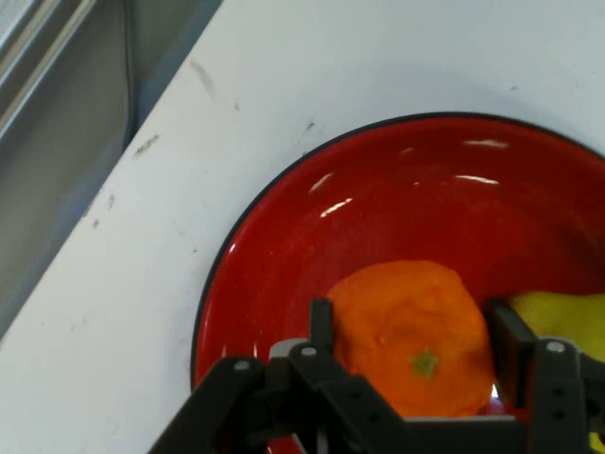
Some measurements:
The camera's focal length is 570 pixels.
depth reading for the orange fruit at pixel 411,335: 0.161 metres
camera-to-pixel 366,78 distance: 0.350 metres
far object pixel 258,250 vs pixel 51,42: pixel 51,42
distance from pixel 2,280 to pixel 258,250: 0.224 metres
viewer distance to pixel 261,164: 0.350 metres
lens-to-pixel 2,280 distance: 0.428 metres
